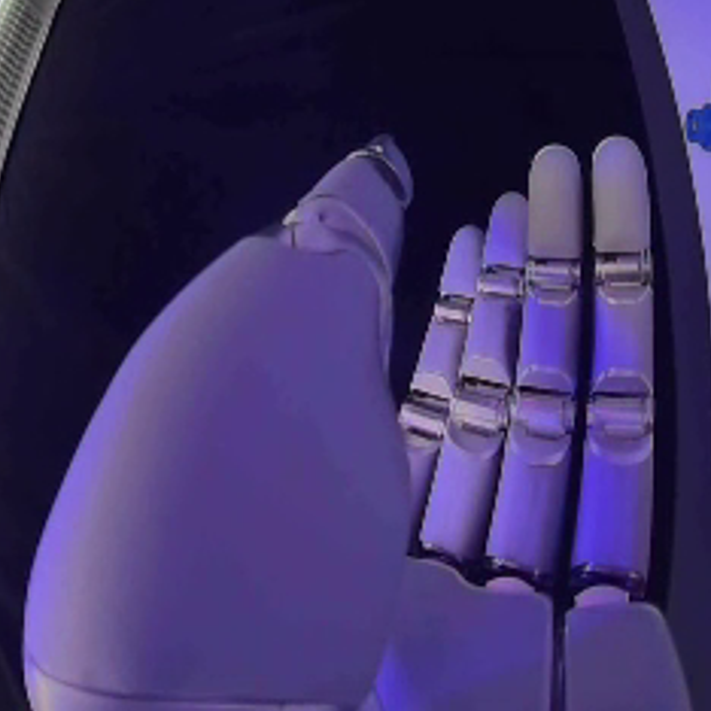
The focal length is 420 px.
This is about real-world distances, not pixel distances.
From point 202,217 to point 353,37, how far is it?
1.354ft

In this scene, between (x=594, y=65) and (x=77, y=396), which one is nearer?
(x=594, y=65)

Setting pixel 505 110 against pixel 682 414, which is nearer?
pixel 682 414

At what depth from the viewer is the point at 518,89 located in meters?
0.616

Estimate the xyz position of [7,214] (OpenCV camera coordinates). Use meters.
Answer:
(-1.088, -0.334, 0.980)

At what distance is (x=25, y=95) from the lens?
1.079m

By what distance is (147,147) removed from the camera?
0.825 metres

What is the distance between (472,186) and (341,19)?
0.408m

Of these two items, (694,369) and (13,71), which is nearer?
(694,369)

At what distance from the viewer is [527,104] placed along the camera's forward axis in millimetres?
609

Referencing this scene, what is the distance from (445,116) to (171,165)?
56.8cm

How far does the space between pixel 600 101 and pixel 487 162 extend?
8.50 inches

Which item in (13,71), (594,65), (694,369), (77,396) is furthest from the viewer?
(13,71)

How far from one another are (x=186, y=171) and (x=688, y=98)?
83.1 cm

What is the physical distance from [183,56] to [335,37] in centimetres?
39.9

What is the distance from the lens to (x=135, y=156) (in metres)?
0.832

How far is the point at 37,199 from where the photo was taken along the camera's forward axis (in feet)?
3.069

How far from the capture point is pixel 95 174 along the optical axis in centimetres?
86.7

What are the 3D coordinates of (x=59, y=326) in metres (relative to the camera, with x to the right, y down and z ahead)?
(-0.700, -0.043, 0.827)

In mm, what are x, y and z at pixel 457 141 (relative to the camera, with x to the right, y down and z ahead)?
(171, -281, 635)

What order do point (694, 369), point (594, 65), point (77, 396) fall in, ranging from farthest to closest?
point (77, 396)
point (594, 65)
point (694, 369)

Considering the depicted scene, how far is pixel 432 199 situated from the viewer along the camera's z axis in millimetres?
633

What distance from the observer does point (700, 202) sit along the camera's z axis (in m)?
0.198
